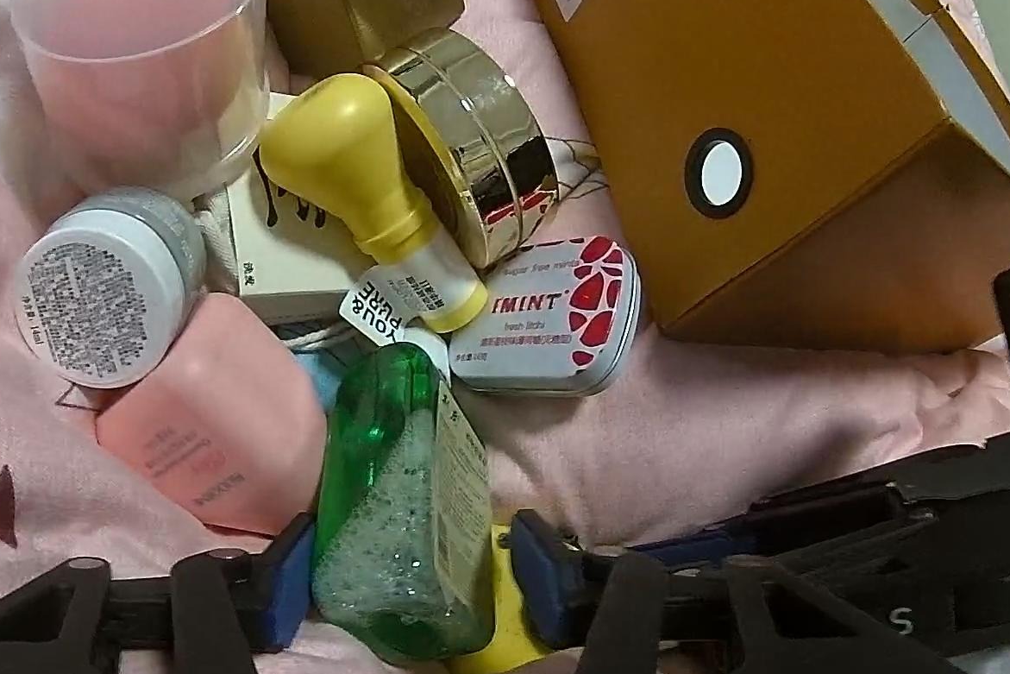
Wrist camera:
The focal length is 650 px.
(1) Tearing strips off a print of this image starting at its bottom, which of the yellow-capped bottle seen at [368, 181] or the frosted plastic cup is torn away first?
Solution: The yellow-capped bottle
(2) Would the horizontal pixel coordinate of the centre be smaller than that of the white carton seen at [278, 246]?
Solution: No
(3) Because of the pink bottle seen at [217, 431], which side of the frame is the risky lane, right or left?
Solution: Left
(4) If this photo were mirrored horizontally, which would appear on the right, the green liquid bottle seen at [403, 505] or the pink bottle seen at [217, 431]?
Solution: The pink bottle
